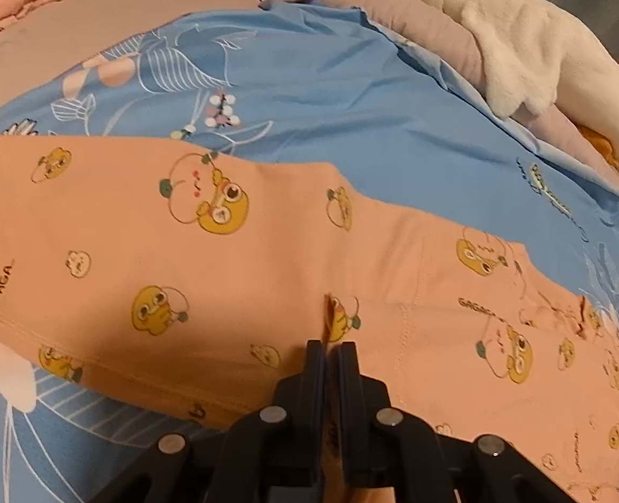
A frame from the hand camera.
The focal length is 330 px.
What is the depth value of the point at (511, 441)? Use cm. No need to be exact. ~13 centimetres
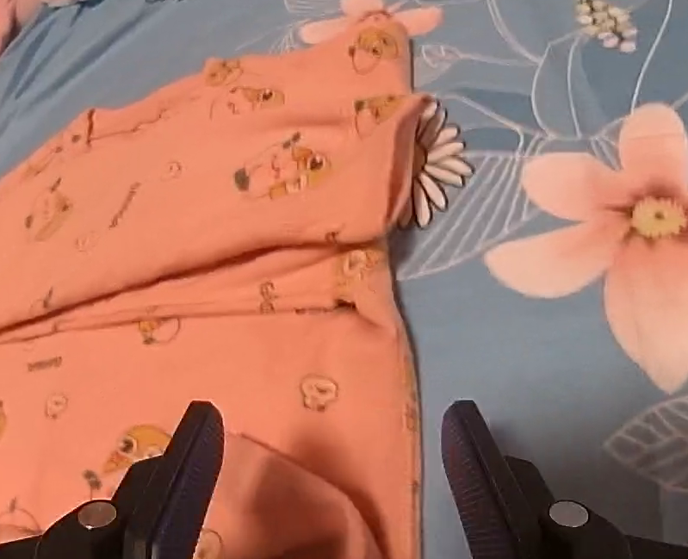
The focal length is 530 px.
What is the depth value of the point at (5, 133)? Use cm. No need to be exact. ~41 centimetres
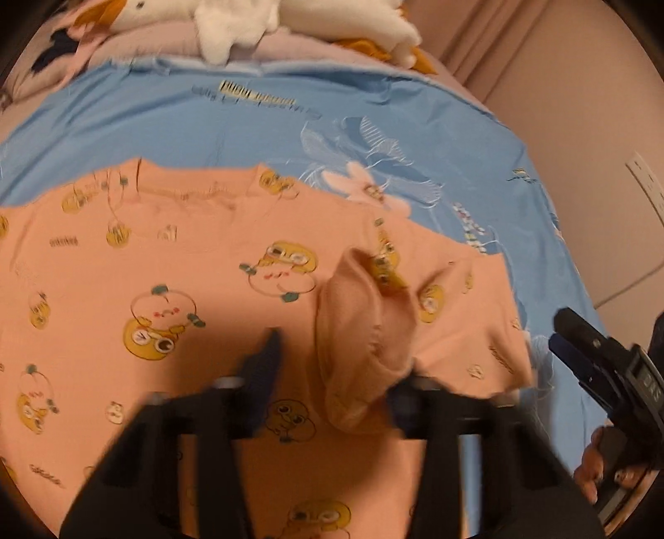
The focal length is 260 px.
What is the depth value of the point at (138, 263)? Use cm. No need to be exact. ~12 centimetres
